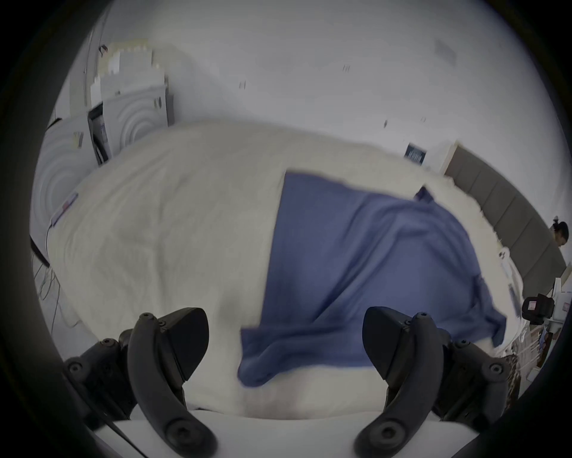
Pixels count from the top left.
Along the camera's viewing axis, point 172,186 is 13.2 inches out.
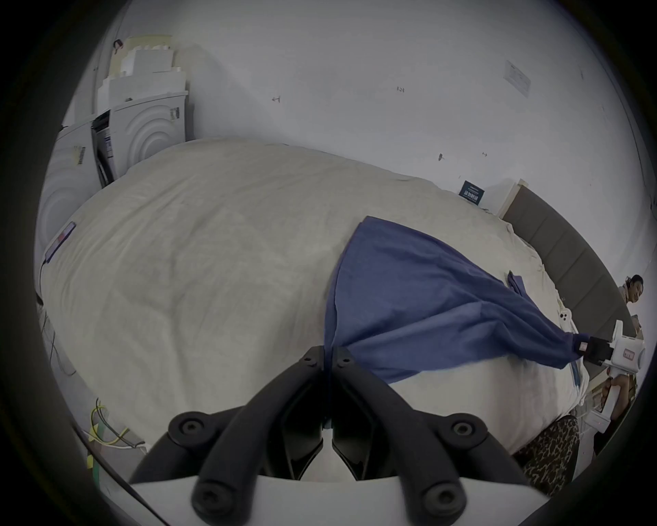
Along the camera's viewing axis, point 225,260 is 11.1 inches out.
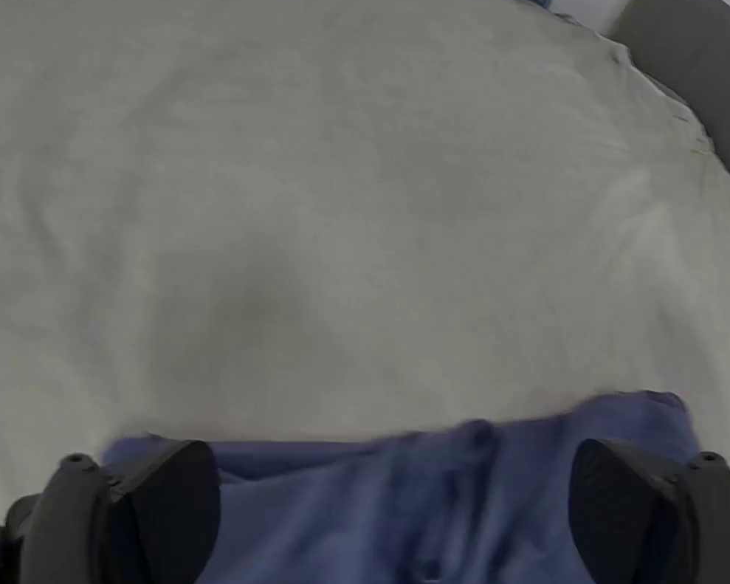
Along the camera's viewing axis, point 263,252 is 10.8 inches out.
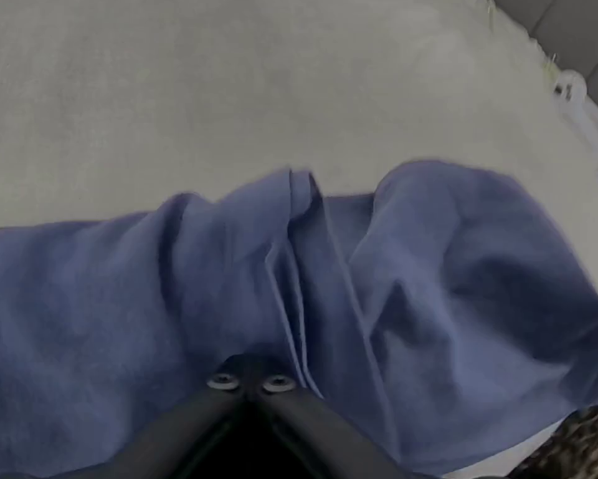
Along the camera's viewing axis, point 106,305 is 4.5 inches out.
